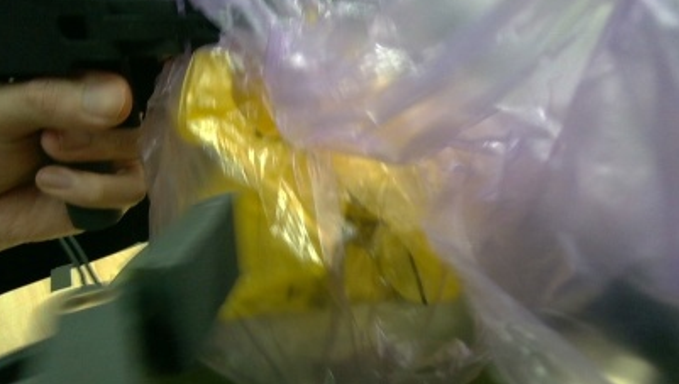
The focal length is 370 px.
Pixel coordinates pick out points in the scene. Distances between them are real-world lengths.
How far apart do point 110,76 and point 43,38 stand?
23mm

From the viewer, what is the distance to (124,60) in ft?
0.46

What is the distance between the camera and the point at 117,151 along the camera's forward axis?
0.532ft

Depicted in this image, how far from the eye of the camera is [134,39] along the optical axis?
0.14m

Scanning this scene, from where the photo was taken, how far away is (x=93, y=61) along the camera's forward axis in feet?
0.45

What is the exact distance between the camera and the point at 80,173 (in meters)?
0.16

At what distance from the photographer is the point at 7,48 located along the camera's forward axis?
0.415 feet

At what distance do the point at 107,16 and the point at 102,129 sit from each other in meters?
0.04

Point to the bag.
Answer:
(491, 115)

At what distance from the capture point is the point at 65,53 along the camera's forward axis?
13.0cm

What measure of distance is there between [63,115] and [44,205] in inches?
2.36

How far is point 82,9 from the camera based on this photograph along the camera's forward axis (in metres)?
0.13

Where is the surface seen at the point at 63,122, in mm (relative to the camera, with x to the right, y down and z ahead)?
(-106, -27, 140)

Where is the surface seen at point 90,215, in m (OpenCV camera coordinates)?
(-0.116, 0.011, 0.170)
